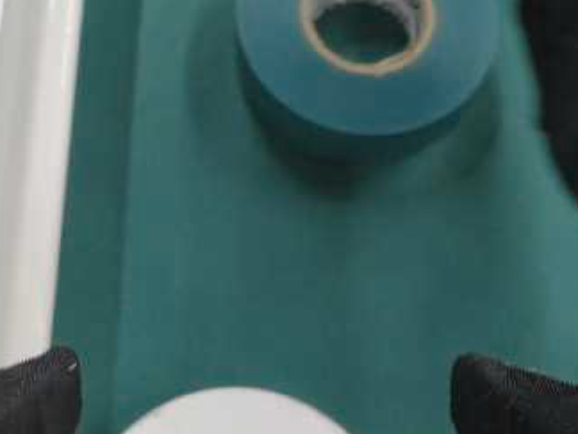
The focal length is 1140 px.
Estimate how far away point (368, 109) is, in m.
0.303
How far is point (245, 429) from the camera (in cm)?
27.3
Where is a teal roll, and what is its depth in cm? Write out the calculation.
Position in the image: (338, 106)
Edges: (238, 34), (496, 34)
Apparent span = 496 − 238 = 258 px
Physical span ≈ 7.1 cm
Depth = focal length × physical span / apparent span = 1140 × 7.1 / 258 = 31.4 cm
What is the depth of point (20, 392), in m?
0.138
